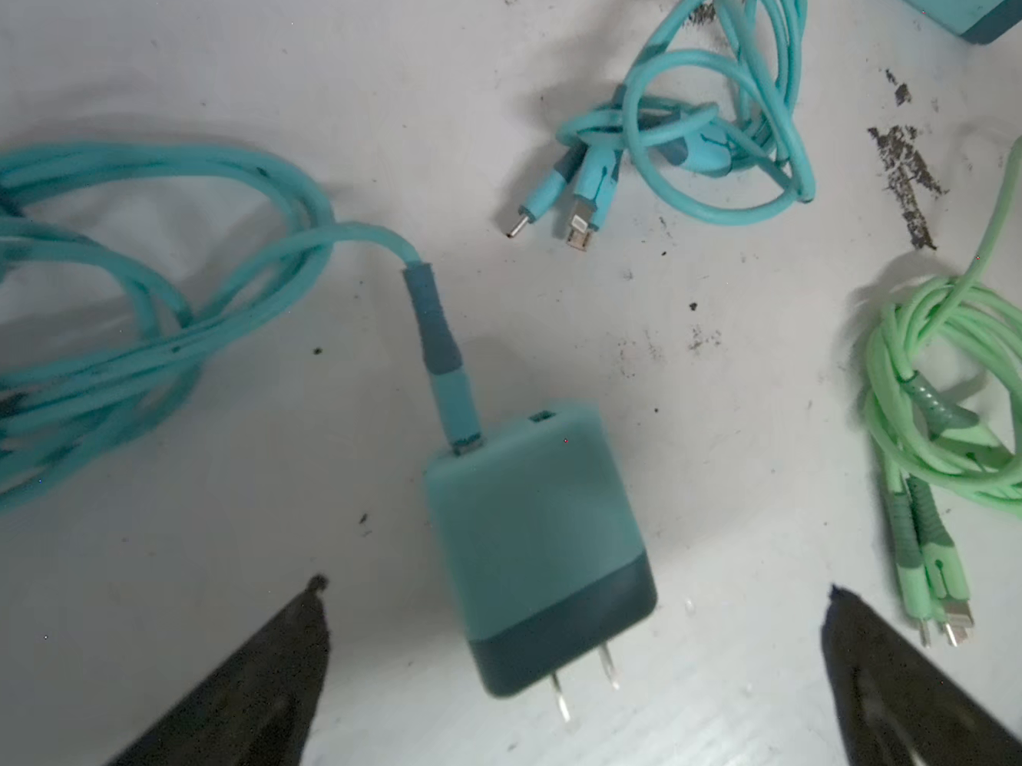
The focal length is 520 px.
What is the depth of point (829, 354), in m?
0.167
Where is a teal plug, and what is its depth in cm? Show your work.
Position in the image: (539, 549)
Edge pixels: (456, 598), (640, 533)
Apparent size = √((640 − 456)² + (598 − 533)²) = 195 px
Real size ≈ 4.0 cm
Depth = focal length × real size ÷ apparent size = 520 × 4.0 ÷ 195 = 10.7 cm
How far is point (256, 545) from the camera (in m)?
0.119
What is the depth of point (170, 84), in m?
0.135
